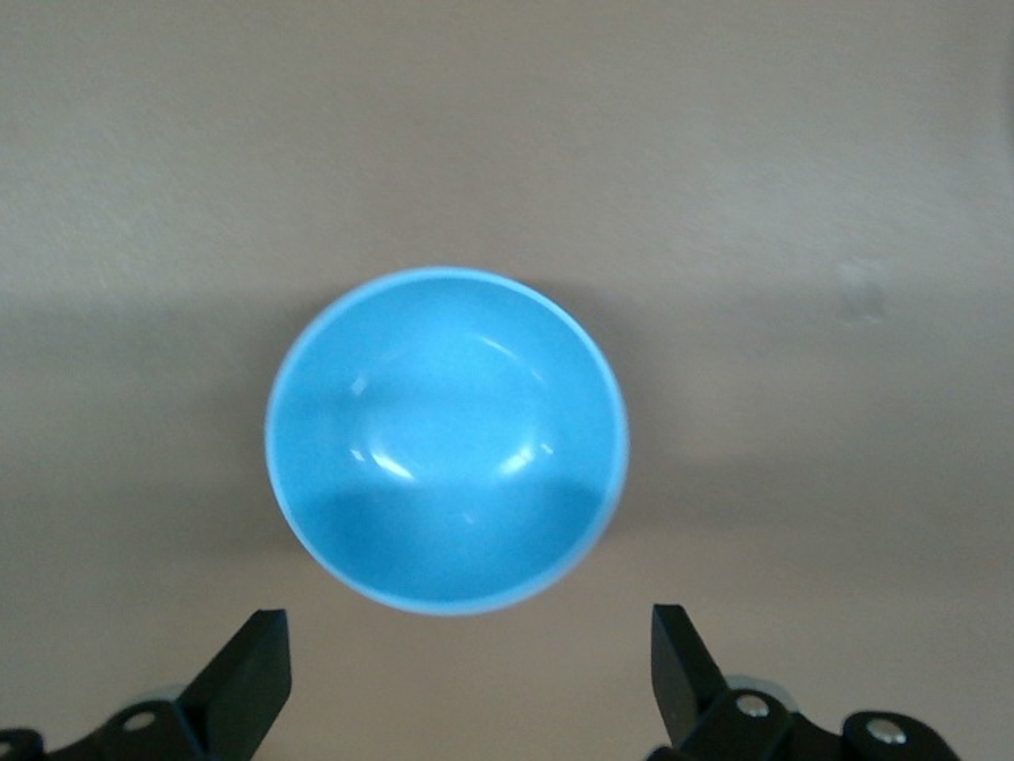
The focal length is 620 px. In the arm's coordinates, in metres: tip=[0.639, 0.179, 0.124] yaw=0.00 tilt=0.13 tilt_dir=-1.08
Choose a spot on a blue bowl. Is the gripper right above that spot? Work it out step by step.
Blue bowl: pixel (446, 436)
Spot straight below the gripper: (473, 476)
Error right in the image ≈ -0.012 m
Error up in the image ≈ 0.018 m
Image right, in the arm's axes = (cos(yaw), sin(yaw)) = (cos(0.00), sin(0.00)) = (1.000, 0.000)
Image up, in the arm's axes = (-sin(yaw), cos(yaw)) = (0.000, 1.000)
Move = error right * image right + error up * image up = -0.012 * (1.000, 0.000) + 0.018 * (0.000, 1.000) = (-0.012, 0.018) m
Goal = tip + move = (0.639, 0.179) + (-0.012, 0.018) = (0.627, 0.197) m
Distance to move = sqrt((-0.012)^2 + 0.018^2) = 0.022 m
Lined up (within 0.02 m)? 0.022 >= 0.02, so no
